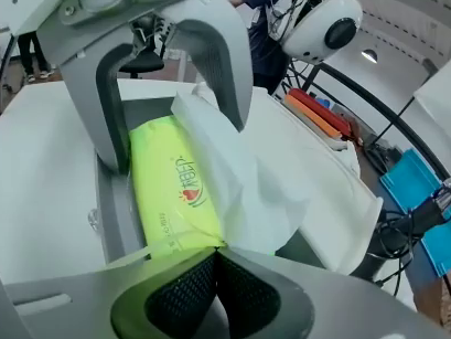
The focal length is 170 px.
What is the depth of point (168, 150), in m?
0.124
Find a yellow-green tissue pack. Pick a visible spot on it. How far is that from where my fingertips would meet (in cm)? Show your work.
Where the fingertips would meet: at (205, 245), depth: about 10.7 cm
Yellow-green tissue pack: at (170, 184), depth: about 11.4 cm
Ahead = object depth - fingertip depth = 11.4 - 10.7 = 0.7 cm
Right of the fingertips: about -2.5 cm
Down from the fingertips: about -4.1 cm
Total distance = sqrt(ahead^2 + right^2 + down^2) = sqrt(0.7^2 + (-2.5)^2 + (-4.1)^2) = 4.9 cm
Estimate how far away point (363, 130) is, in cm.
58.6
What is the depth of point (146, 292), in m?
0.042
